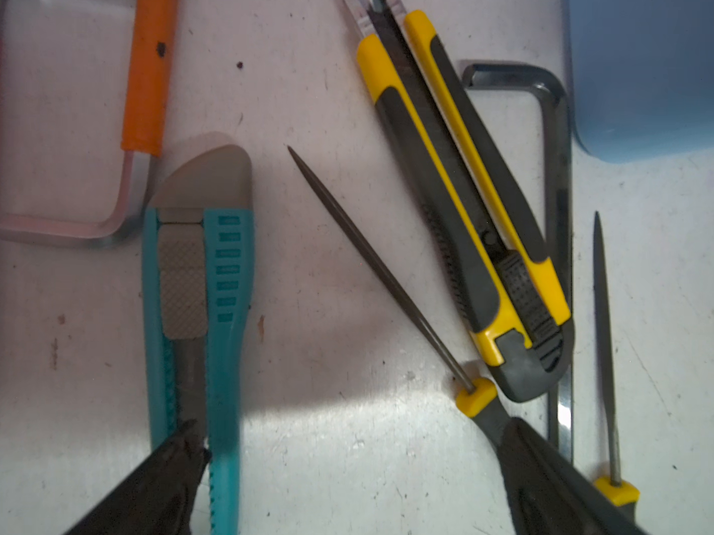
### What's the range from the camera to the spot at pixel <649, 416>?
169 millimeters

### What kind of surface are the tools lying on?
A white, slightly marked flat surface

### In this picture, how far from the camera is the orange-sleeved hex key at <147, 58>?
102 millimeters

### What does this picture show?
Several hand tools, including utility knives and thin pointed tools with yellow-and-black handles, seen from above with dark gripper fingers at the bottom edge.

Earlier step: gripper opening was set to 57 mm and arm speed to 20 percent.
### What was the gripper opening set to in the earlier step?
57 mm

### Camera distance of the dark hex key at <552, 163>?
143 millimeters

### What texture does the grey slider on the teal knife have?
A fine crosshatched texture

